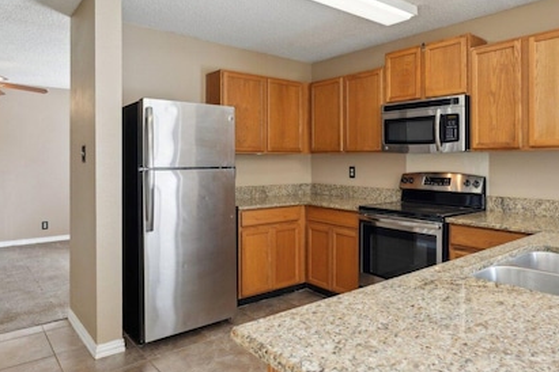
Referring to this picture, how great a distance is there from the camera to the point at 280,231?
3.80m

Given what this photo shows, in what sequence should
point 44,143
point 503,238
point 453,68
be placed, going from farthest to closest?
point 44,143 → point 453,68 → point 503,238

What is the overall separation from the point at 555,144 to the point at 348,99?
6.00ft

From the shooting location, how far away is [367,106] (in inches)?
145

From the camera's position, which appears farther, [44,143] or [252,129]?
[44,143]

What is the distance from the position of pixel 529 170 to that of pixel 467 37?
3.50ft

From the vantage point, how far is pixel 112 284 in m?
2.82

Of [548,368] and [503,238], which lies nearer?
[548,368]

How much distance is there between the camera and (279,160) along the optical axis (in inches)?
174

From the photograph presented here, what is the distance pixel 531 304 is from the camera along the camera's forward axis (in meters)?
1.08

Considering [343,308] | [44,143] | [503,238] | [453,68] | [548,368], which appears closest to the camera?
[548,368]

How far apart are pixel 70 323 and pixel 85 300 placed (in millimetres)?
488

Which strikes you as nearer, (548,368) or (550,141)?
(548,368)

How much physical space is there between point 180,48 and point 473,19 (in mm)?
2480

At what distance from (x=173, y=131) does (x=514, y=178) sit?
2508 mm

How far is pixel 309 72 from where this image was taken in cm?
468

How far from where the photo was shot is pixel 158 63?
359 centimetres

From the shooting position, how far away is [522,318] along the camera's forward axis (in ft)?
3.25

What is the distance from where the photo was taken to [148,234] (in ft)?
9.40

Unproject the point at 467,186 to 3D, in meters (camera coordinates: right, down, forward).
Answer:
(1.50, 0.00, 3.22)

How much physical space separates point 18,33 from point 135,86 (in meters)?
1.23

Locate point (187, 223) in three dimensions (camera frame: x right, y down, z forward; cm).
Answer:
(-66, 26, 304)

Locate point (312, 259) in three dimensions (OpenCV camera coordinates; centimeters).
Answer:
(32, 69, 390)
